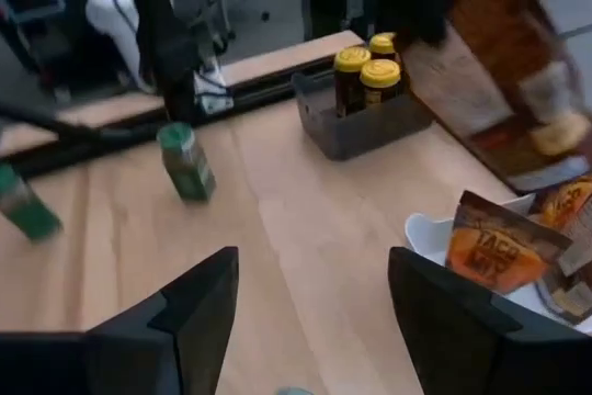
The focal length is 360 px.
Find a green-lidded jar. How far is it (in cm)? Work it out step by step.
Location: (1, 187)
Edge pixels: (4, 215), (31, 188)
Apparent size = √((31 - 4)² + (215 - 188)²) = 38 px
Actual size ≈ 4.5 cm
Depth = focal length · actual size / apparent size = 360 · 4.5 / 38 = 42.6 cm
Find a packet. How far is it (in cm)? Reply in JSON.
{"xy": [503, 251], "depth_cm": 29.4}
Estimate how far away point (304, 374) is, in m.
0.33
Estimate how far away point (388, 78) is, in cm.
44.3
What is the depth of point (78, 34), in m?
2.32
